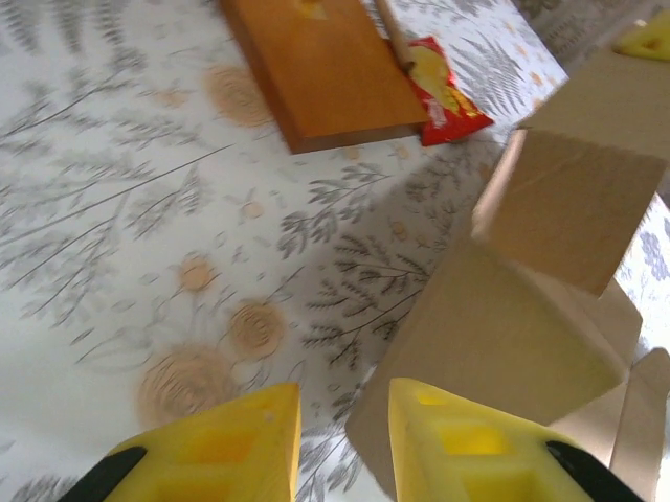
excess range of the spot at pixel [612, 450] relative to the spot at pixel [220, 185]: 77 mm.
the spot at pixel [300, 348] depth (from camera): 205 mm.
camera-to-spot at pixel [195, 242] distance: 198 mm.
the spot at pixel [48, 42] vs the spot at pixel [101, 357] closest: The spot at pixel [101, 357].
the spot at pixel [199, 451] distance from lens: 72 mm.
